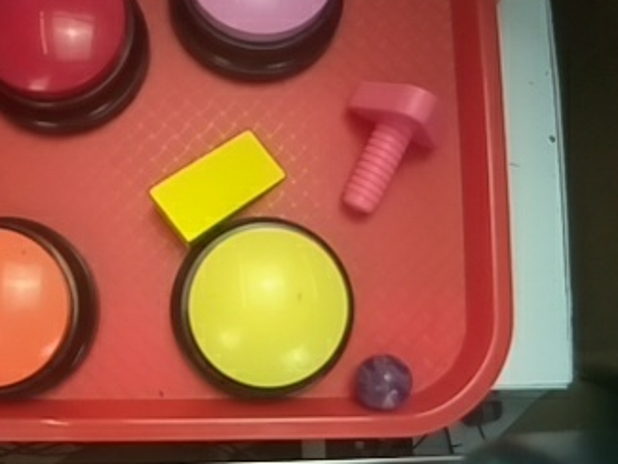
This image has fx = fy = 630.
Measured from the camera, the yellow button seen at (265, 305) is 0.28 m away.
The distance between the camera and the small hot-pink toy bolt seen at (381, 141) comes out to 0.31 m.
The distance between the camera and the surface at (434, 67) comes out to 0.35 m.
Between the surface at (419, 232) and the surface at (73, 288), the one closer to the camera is the surface at (73, 288).
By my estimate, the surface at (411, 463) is 0.31 m from the camera.
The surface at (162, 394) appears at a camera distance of 0.29 m.
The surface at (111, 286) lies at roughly 0.30 m from the camera.
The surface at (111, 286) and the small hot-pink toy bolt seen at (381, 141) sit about 0.15 m from each other.
